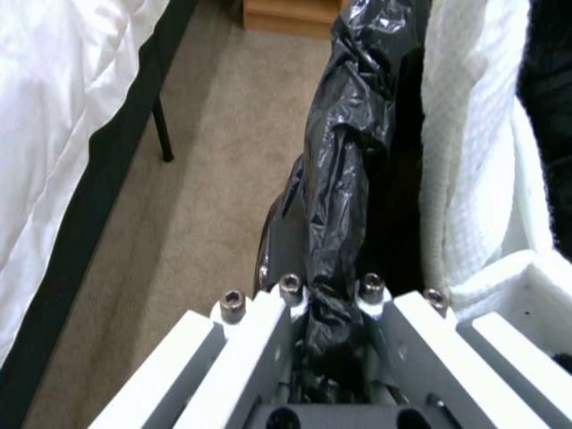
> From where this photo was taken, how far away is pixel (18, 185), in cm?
It's about 22.2 cm away.
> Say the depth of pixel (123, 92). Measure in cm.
36.1 cm.
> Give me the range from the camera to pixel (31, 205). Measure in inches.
9.7 in, roughly.
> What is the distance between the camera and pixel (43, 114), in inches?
Estimated at 9.6 in.
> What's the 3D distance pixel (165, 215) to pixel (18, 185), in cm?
46.7 cm or so.
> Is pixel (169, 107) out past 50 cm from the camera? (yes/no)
Yes
